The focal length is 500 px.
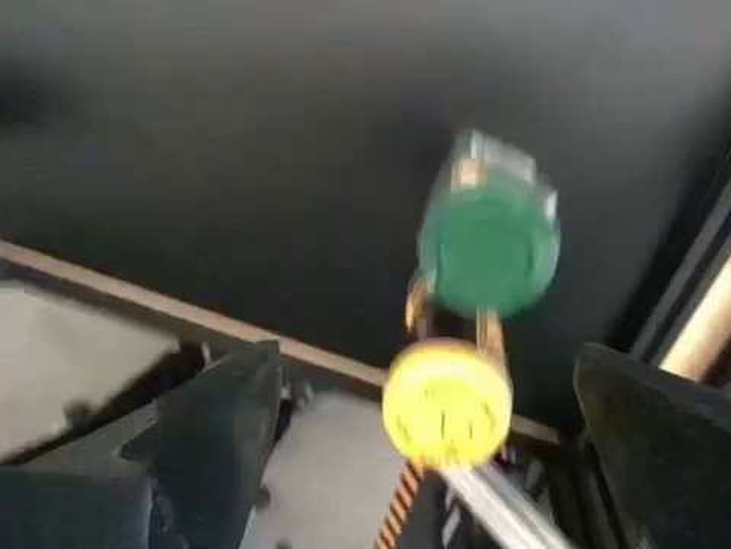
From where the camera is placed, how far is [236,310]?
33.1cm

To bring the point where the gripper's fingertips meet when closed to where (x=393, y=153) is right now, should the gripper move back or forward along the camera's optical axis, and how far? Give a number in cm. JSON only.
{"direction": "forward", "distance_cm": 15.9}

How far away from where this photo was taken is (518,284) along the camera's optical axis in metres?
0.17

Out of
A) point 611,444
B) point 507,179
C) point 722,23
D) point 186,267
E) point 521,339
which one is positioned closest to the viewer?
point 611,444

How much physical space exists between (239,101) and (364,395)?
0.20 meters

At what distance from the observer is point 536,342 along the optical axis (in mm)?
298

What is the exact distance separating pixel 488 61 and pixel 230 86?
135 mm

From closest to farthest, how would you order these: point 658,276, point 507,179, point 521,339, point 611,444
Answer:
1. point 611,444
2. point 507,179
3. point 658,276
4. point 521,339

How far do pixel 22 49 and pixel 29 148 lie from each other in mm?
57

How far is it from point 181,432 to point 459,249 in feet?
0.39

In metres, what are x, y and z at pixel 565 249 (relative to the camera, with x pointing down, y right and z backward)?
(-0.014, 0.111, -0.271)

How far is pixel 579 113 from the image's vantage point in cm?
24.1

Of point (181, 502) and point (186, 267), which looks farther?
point (186, 267)

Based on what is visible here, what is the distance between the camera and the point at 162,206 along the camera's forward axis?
30.7 cm

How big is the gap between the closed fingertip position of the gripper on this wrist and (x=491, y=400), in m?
0.07

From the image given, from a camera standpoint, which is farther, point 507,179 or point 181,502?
point 507,179

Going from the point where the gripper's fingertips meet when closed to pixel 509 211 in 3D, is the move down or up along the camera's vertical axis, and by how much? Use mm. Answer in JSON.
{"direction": "up", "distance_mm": 39}

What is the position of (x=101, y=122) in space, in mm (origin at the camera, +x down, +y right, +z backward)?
(-88, -153, -291)

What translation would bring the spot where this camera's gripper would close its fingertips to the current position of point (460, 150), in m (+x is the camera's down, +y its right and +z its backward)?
(-0.084, 0.035, -0.150)

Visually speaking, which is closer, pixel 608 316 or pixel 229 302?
pixel 608 316

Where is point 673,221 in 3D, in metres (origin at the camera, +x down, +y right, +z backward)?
(-0.027, 0.161, -0.252)

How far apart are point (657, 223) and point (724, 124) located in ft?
0.18

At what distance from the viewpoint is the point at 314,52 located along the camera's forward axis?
253 mm

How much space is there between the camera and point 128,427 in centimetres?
6.9

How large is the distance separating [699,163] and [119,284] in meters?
0.35

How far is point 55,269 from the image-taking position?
33.7 cm

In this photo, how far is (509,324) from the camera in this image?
0.30m
